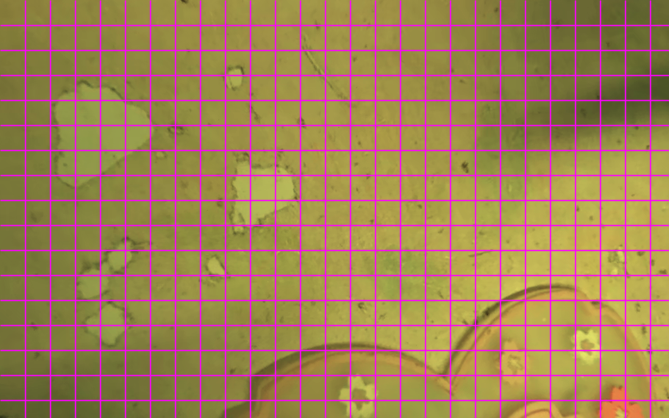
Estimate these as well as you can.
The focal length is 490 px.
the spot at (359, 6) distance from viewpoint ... 130 mm
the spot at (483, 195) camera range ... 130 mm
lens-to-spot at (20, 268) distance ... 103 mm
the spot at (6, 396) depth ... 98 mm
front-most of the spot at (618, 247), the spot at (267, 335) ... the spot at (267, 335)
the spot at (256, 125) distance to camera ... 119 mm
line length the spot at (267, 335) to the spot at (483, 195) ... 65 mm
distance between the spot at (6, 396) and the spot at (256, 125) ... 74 mm
